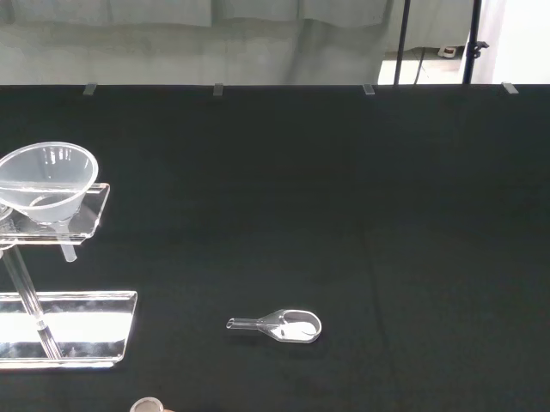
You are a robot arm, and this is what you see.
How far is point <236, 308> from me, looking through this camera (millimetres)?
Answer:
The range from the camera to point <236, 308> is 620 mm.
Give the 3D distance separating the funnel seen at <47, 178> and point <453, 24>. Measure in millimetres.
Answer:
A string stretched from the funnel seen at <47, 178> to point <453, 24> would measure 1866 mm.
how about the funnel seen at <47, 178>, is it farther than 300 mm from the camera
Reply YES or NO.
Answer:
YES
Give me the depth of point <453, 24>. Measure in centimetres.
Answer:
The range from the camera to point <453, 24> is 199.9 cm.
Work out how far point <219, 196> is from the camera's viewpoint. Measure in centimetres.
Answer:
In camera coordinates, point <219, 196> has a depth of 77.9 cm.
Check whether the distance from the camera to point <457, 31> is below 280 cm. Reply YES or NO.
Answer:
YES
